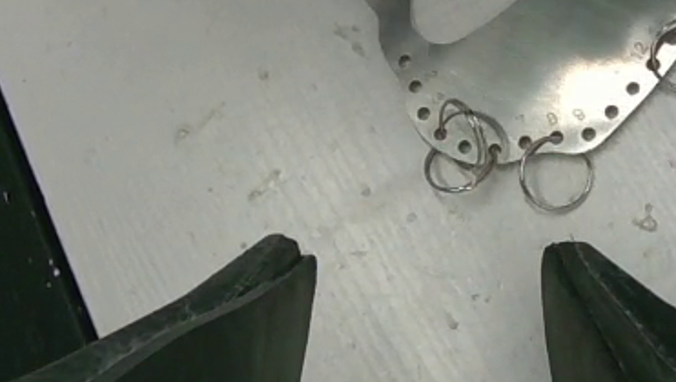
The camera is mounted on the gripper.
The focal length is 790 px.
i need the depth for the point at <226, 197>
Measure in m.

The image puts the point at <226, 197> at a depth of 0.277 metres.

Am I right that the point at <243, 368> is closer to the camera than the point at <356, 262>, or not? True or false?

true

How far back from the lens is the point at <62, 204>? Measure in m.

The distance between the lens and the point at <62, 204> is 0.300 metres.

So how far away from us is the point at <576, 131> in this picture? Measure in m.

The point at <576, 131> appears at a camera distance of 0.238 metres.

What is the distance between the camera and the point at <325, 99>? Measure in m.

Relative to the camera, the point at <325, 99> sits at a depth of 0.269 metres.

